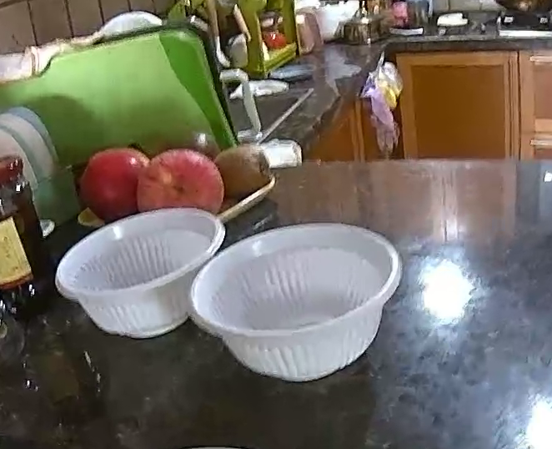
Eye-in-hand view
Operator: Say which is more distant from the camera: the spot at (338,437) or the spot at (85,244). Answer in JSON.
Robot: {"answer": "spot at (85,244)"}
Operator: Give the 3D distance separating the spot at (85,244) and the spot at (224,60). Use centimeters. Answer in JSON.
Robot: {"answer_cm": 165.9}
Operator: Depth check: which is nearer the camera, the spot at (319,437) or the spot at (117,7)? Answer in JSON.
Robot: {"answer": "spot at (319,437)"}
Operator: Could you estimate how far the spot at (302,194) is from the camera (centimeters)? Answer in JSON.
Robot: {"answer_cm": 66.2}
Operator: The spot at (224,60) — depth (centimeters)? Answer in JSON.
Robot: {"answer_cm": 205.2}
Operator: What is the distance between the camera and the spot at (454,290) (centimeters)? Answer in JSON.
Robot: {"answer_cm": 44.6}
